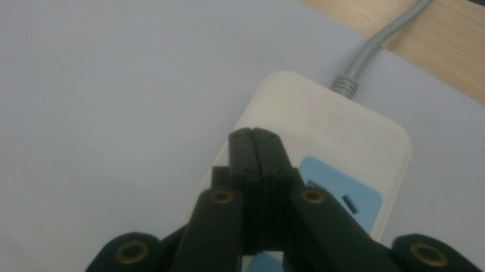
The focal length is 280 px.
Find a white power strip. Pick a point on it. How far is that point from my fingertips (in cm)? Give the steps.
Where the fingertips would meet: at (248, 149), depth ≈ 11.2 cm
White power strip: at (347, 145), depth ≈ 12.0 cm
Ahead = object depth - fingertip depth = 12.0 - 11.2 = 0.8 cm
Right of the fingertips ≈ 4.3 cm
Down from the fingertips ≈ -0.1 cm
Straight-line distance = √(ahead² + right² + down²) = √(0.8² + 4.3² + (-0.1)²) = 4.4 cm
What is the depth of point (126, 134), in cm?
15.0
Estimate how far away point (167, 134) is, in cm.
15.1
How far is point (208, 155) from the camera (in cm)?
14.7
